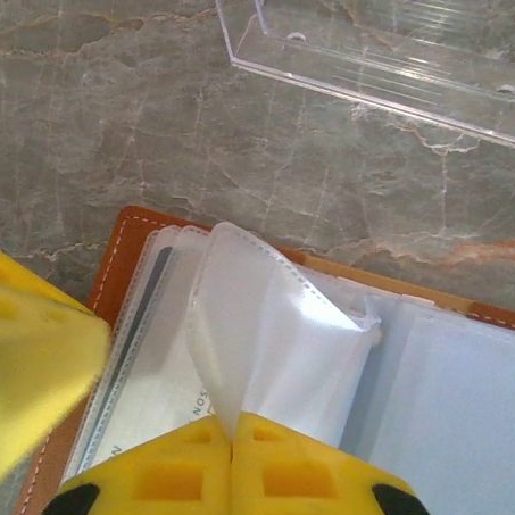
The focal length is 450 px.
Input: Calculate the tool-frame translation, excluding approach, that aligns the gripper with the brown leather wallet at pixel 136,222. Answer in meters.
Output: 0.031 meters left, 0.024 meters up
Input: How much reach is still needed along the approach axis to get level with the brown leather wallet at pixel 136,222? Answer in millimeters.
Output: 64 millimeters
